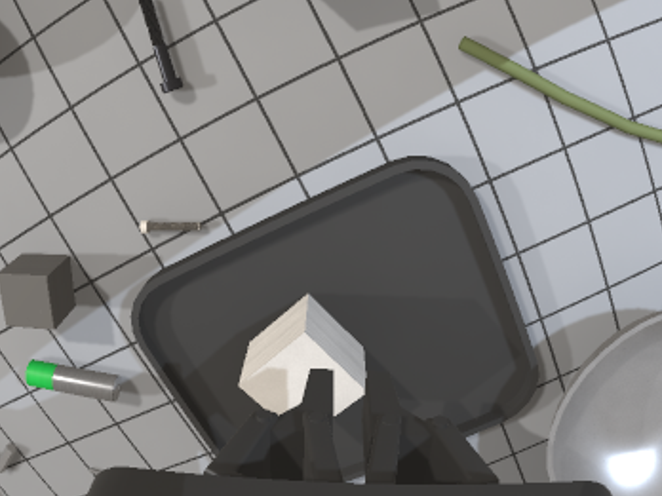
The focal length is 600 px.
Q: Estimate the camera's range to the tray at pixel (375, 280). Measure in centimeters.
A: 26.8 centimeters.
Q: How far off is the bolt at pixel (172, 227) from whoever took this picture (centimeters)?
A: 25.9 centimeters.
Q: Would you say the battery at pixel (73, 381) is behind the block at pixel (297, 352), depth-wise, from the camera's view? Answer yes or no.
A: Yes.
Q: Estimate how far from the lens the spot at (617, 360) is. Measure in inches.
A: 11.1 inches.
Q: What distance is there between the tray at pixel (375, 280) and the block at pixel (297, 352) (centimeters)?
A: 5.3 centimeters.
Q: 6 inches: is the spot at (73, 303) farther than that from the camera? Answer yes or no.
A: Yes.
